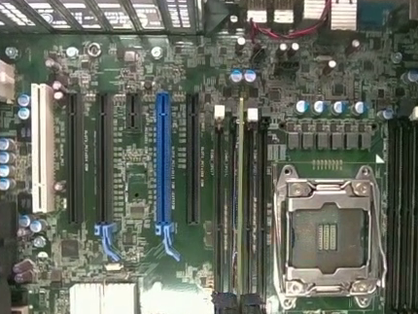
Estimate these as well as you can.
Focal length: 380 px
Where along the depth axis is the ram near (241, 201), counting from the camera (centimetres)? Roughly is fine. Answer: 26
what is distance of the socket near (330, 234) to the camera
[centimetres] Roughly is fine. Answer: 27
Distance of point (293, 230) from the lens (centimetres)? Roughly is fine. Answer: 27
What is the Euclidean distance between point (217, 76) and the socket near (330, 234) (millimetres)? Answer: 139
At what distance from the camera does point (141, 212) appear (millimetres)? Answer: 271
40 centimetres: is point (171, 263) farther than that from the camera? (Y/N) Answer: N
